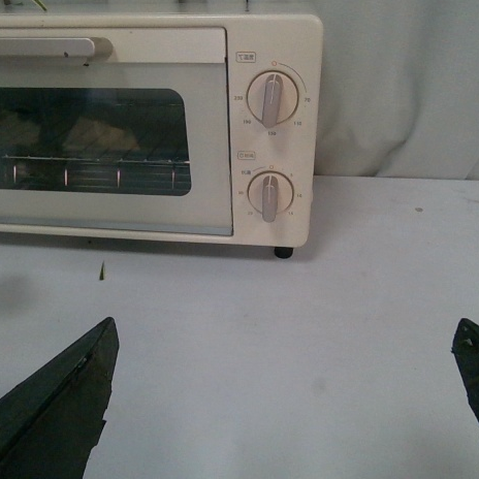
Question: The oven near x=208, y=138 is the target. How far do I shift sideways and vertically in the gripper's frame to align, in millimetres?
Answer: It's 36 mm to the left and 22 mm down.

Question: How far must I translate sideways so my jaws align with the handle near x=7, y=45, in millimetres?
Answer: Just about 164 mm to the left.

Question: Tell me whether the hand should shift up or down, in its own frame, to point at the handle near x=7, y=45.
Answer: Shift up.

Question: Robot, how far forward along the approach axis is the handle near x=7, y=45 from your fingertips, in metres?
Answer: Roughly 0.218 m ahead of the tips.

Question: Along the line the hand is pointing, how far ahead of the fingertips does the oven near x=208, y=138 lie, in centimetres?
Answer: It's 22.8 cm.

